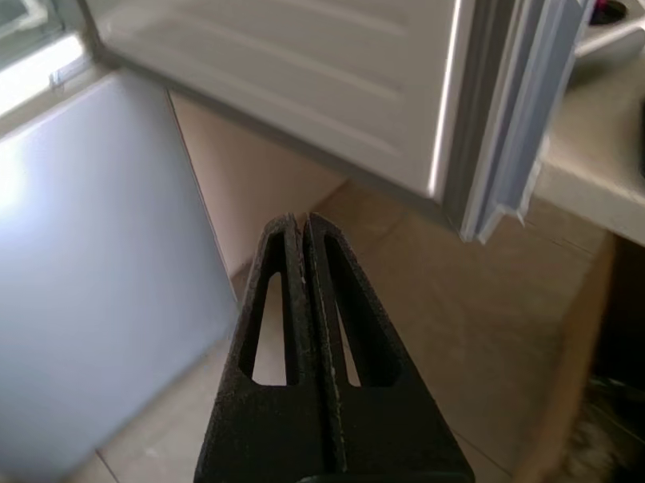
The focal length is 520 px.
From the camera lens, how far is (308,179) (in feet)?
4.506

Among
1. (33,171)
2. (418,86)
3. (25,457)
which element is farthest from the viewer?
(25,457)

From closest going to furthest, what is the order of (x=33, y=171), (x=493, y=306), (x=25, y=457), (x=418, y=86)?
(x=418, y=86) → (x=33, y=171) → (x=25, y=457) → (x=493, y=306)

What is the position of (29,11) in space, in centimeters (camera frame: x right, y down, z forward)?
(-39.8, -31.4, 65.8)

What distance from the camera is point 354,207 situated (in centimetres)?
159.1

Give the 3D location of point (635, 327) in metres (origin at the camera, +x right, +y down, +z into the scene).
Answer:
(0.692, 0.193, 1.242)

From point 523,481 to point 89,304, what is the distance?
0.869 metres

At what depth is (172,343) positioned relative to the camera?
114.1cm

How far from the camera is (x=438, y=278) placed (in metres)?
1.418

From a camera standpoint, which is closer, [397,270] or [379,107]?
[379,107]

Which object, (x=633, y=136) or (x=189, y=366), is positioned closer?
(x=633, y=136)

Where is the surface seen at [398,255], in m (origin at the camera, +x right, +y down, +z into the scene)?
(0.204, 0.040, 1.471)

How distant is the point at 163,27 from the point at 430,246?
41.83 inches

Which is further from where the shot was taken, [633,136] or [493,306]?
[493,306]

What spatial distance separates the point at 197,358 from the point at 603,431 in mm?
899

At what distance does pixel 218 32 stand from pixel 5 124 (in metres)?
0.373

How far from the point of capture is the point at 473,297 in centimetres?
137.8

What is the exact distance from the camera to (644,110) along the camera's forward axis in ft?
1.555

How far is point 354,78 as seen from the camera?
43.1 cm

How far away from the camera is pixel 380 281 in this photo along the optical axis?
1419mm

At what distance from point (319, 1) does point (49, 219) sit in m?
0.566

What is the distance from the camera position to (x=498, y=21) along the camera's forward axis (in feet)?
1.099

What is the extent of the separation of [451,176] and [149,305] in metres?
0.757
